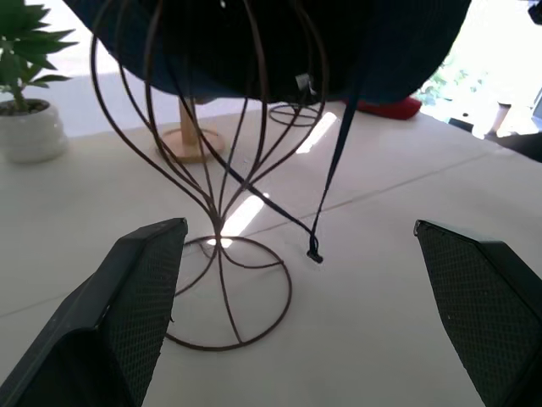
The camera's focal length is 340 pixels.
Measured in 3D, the distance from point (284, 281) to point (473, 365) is 289 millimeters.
The estimated depth of point (473, 365) from the camera is 72 millimeters.
Checking point (284, 281) against point (480, 378), the one with less depth is point (480, 378).
Measured point to point, point (480, 378) and point (519, 354) are 13 millimeters apart.
Given point (142, 369) and point (284, 287), the farther one from the lens is point (284, 287).
From the lens, point (93, 290) is about 62 millimeters away.
Point (519, 354) is at a depth of 61 millimeters.
